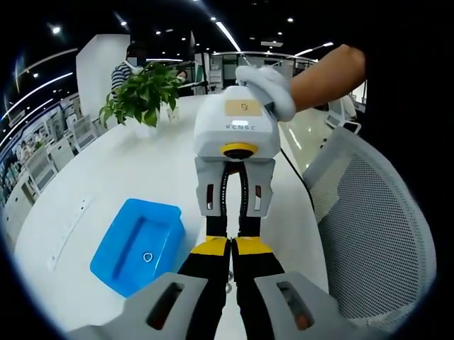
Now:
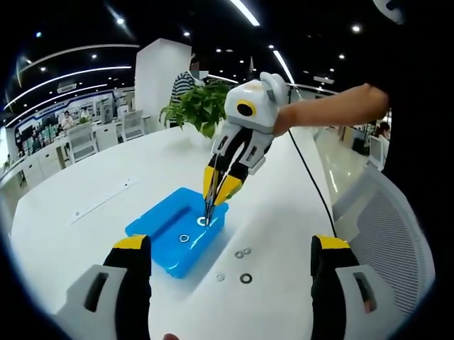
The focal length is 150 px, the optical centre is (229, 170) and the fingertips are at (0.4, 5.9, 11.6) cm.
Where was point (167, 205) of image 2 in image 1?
[120, 224]
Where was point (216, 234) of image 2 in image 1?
[179, 243]
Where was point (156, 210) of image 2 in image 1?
[111, 233]
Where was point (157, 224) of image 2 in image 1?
[118, 250]
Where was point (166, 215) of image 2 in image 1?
[123, 236]
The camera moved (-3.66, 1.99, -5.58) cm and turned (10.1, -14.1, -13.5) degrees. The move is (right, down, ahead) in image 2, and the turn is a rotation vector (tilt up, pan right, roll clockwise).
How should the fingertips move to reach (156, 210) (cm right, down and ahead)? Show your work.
Match in image 1: (111, 233)
Lens distortion: too large to triangulate
Depth by eye ≈ 25.9 cm
Right of the camera ≈ -14.3 cm
Down from the camera ≈ 7.8 cm
From the fingertips = (right, down, depth) - fingertips = (-14.3, 7.8, 25.9) - (0.4, 5.9, 11.6) = (-14.7, 1.9, 14.3) cm
Is that point where the fingertips would close? no
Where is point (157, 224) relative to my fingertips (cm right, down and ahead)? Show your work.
Match in image 1: (118, 250)
Lens distortion: too large to triangulate
Depth by eye ≈ 26.3 cm
Right of the camera ≈ -14.5 cm
Down from the camera ≈ 10.8 cm
From the fingertips = (right, down, depth) - fingertips = (-14.5, 10.8, 26.3) - (0.4, 5.9, 11.6) = (-14.9, 4.9, 14.7) cm
Is that point where the fingertips would close? no
